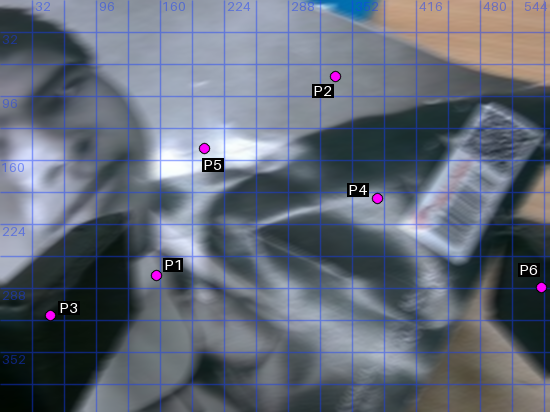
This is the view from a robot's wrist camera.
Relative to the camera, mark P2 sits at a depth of 12.3 cm.
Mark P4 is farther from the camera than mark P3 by 2.8 cm.
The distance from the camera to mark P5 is 12.2 cm.
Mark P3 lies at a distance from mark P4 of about 6.2 cm.
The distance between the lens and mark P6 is 7.8 cm.
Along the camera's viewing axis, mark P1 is 9.3 cm out.
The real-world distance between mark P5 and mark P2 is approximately 4.2 cm.
